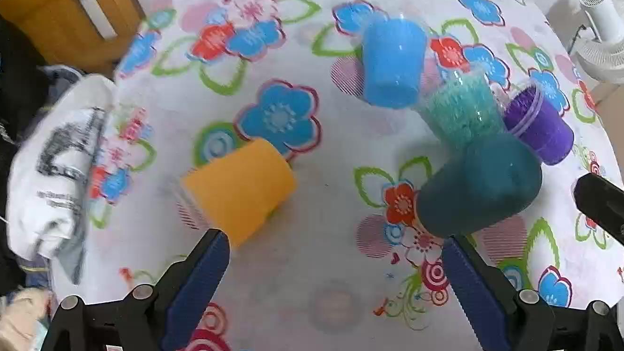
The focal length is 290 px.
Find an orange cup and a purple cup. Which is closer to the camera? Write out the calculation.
Orange cup: pixel (237, 188), depth: about 19.6 cm
Purple cup: pixel (531, 118), depth: about 22.5 cm
Comparison: 19.6 < 22.5
Closer to the camera: orange cup
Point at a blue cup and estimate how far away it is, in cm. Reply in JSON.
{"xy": [395, 45], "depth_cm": 25.4}
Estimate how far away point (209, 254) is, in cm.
9.2
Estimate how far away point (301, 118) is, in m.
0.284
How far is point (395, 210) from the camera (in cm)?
25.1
